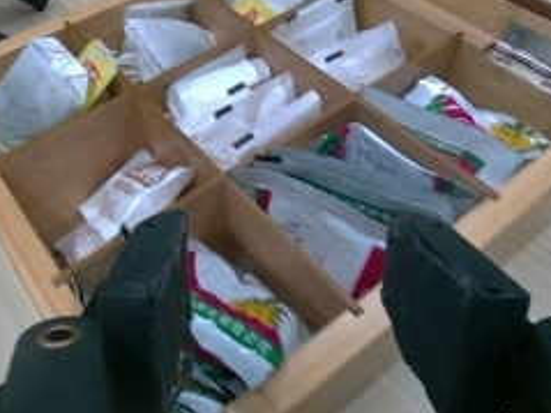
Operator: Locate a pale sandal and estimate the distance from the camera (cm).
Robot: I don't see a pale sandal.
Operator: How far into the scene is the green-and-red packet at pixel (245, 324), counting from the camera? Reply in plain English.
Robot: It's about 15.4cm away.
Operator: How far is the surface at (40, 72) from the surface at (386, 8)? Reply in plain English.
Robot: 17.7cm
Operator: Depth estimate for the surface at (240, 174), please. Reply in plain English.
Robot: Estimated at 19.1cm.
